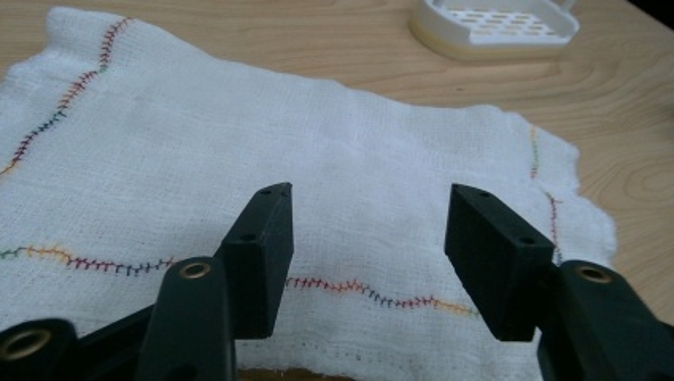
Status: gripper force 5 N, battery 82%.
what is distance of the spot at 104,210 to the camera Maybe 0.12 m.
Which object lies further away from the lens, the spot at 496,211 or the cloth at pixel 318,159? It's the cloth at pixel 318,159.
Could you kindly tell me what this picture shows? It shows a black two-fingered gripper over a white cloth with colourful stitching, on a wood-grain surface with a slotted white plastic item behind it.
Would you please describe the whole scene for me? A white woven cloth with multicoloured stitching near its edges lies spread on a light wood-grain surface. Two black gripper fingers reach in from the bottom of the view, and a white plastic piece with slots in it sits near the top right.
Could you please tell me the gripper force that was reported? 5 N
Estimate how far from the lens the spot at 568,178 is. The depth is 0.20 m.
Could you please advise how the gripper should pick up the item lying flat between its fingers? Pinch a fold gently and lift.
